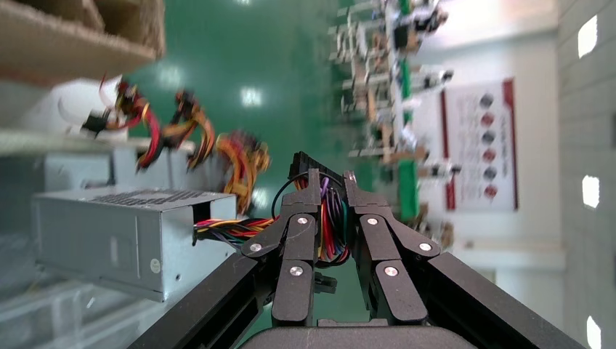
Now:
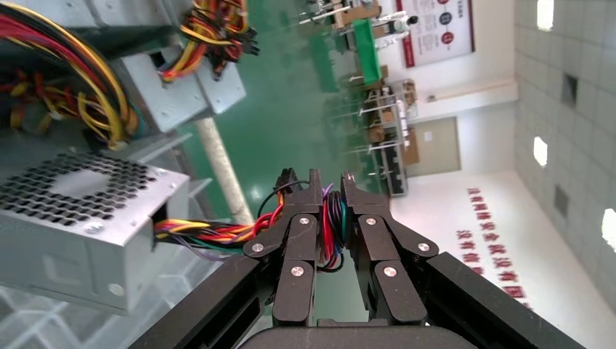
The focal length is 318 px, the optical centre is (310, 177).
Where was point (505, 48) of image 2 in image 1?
[550, 213]
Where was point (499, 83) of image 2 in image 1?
[544, 246]
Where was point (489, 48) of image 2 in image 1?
[534, 211]
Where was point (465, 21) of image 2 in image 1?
[509, 179]
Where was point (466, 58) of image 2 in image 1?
[510, 215]
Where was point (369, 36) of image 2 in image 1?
[412, 175]
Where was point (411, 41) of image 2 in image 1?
[454, 187]
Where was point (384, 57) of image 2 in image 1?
[425, 197]
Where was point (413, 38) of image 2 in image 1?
[456, 185]
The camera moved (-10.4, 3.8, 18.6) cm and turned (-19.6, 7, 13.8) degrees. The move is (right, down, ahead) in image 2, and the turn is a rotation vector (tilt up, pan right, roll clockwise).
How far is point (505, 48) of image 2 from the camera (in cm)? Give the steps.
Same point in image 1: (550, 213)
Lens distortion: small
Without the rotation = (550, 213) rotated by (19.6, -7, -13.8) degrees = (493, 52)
Disparity in x = 493 - 505 = -12 px
Pixels from centre = 493 - 310 = 183 px
Depth = (focal length × move right - pixels from centre × move ahead) / disparity = (318 × (-10.4) - 183 × 18.6) / (-12) = (-3307.2 - 3403.8) / (-12) = -6711 / (-12) = 559.2 cm
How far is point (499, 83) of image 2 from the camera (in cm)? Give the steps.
Same point in image 1: (544, 246)
Lens distortion: small
Without the rotation = (544, 246) rotated by (19.6, -7, -13.8) degrees = (488, 86)
Disparity in x = 488 - 499 = -11 px
Pixels from centre = 488 - 310 = 178 px
Depth = (focal length × move right - pixels from centre × move ahead) / disparity = (318 × (-10.4) - 178 × 18.6) / (-11) = (-3307.2 - 3310.8) / (-11) = -6618 / (-11) = 601.6 cm
